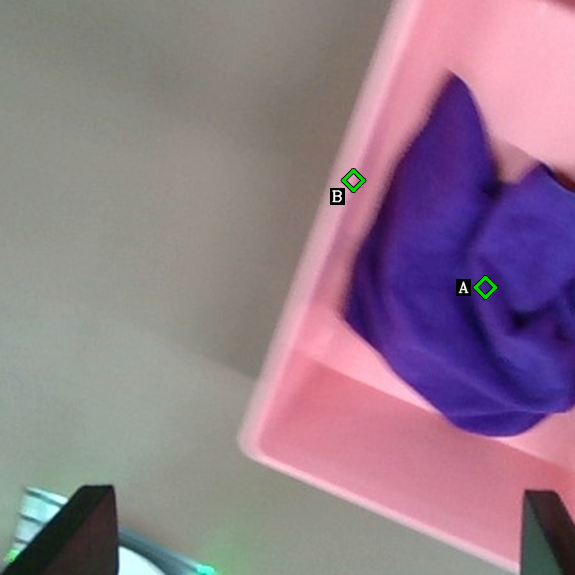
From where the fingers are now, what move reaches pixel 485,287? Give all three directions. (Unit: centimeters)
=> right by 8.2 cm, up by 0.9 cm, forward by 25.9 cm
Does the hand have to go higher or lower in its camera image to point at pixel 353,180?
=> up
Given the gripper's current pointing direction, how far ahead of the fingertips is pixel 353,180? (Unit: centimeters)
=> approximately 18.7 cm
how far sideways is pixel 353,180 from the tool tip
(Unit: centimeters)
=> right by 0.3 cm
